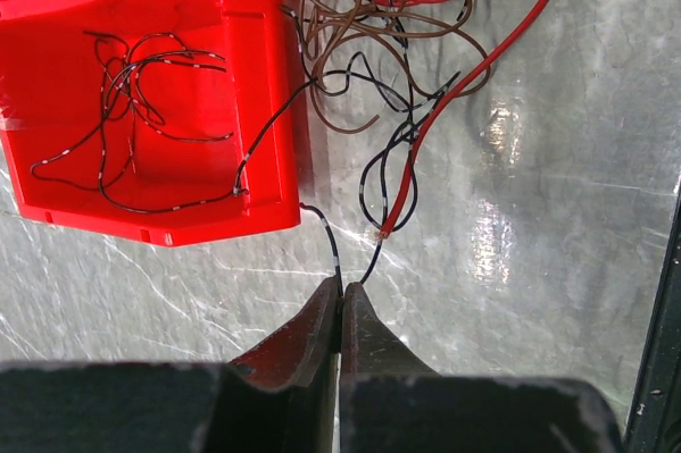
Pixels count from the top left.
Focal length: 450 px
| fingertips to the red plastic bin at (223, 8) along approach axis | 0.12 m |
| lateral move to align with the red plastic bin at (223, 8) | 0.06 m to the left |
